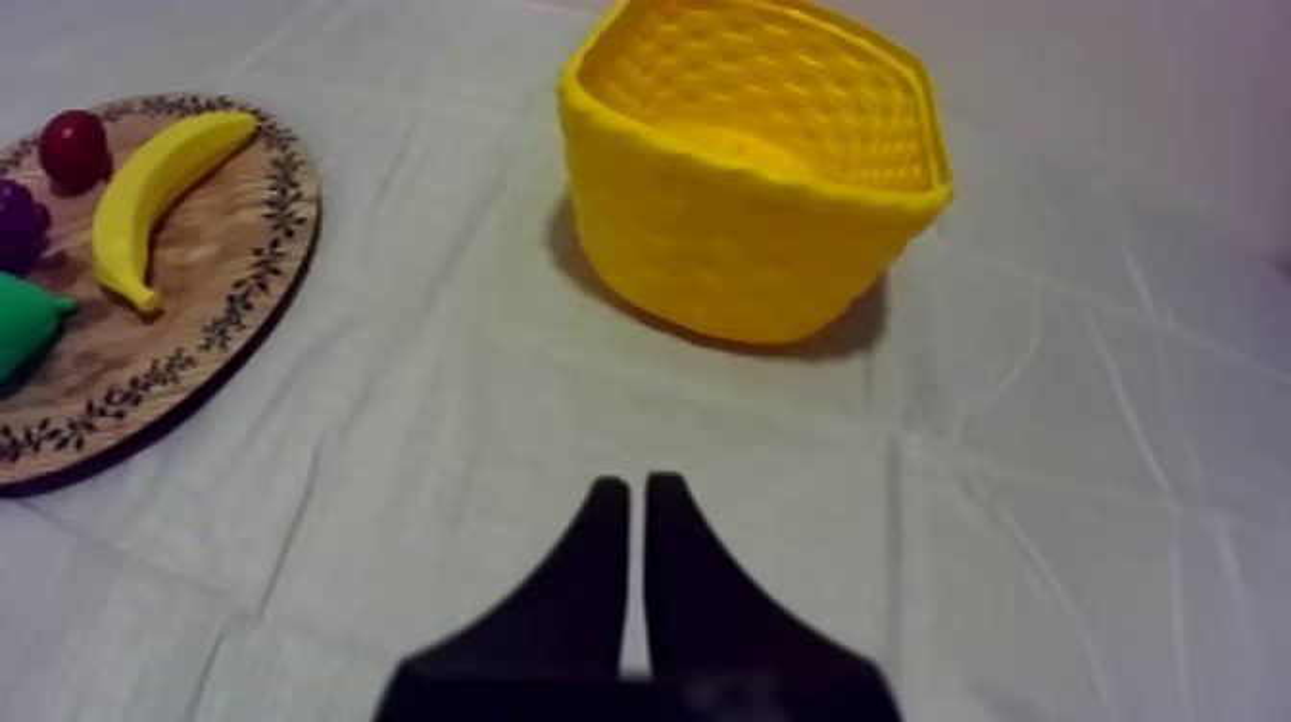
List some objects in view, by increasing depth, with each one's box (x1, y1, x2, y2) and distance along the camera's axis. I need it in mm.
yellow basket: [559, 0, 951, 344], 274 mm
red toy fruit: [38, 109, 110, 194], 323 mm
round wooden board: [0, 94, 319, 493], 328 mm
yellow toy banana: [92, 111, 257, 313], 336 mm

